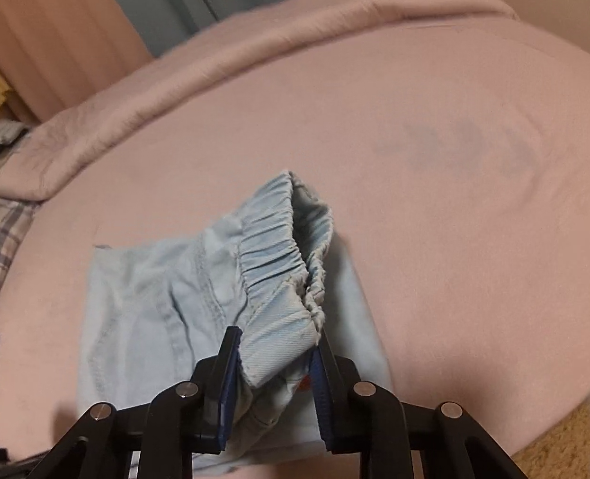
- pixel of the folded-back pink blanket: (278, 49)
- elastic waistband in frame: yes
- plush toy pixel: no plush toy in view
